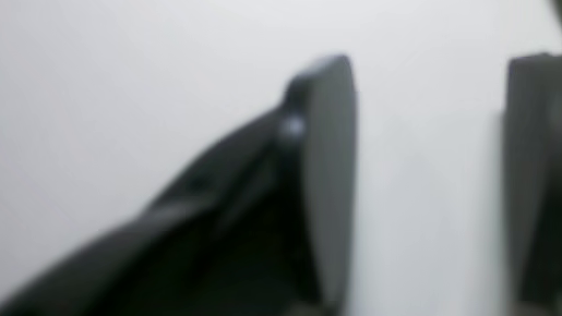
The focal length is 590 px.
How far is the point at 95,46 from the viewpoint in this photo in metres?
0.133

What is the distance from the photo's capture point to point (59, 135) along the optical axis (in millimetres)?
133

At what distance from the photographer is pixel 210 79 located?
0.423 feet

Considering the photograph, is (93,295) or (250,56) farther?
(250,56)

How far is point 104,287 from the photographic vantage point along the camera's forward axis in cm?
6.8

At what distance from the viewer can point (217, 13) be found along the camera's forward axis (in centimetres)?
12.9

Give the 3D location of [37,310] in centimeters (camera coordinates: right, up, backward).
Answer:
(-2.3, -1.5, -6.7)

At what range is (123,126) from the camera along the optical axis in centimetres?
13.1

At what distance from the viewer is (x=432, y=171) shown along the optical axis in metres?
0.122

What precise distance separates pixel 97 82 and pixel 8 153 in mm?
22

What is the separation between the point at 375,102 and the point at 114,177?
0.178ft

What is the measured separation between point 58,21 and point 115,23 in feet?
0.036

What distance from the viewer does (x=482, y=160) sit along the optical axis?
0.120 metres

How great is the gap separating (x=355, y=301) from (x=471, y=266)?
1.00 inches

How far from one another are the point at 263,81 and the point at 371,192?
32 millimetres

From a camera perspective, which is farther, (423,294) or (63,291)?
(423,294)

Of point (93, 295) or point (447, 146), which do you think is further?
point (447, 146)

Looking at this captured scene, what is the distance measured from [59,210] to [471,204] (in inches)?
3.25

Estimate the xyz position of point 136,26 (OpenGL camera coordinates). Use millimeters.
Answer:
(-28, 27, -131)

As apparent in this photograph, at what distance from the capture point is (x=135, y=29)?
0.431 ft

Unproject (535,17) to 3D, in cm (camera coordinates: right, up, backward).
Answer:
(5.4, 3.1, -11.9)
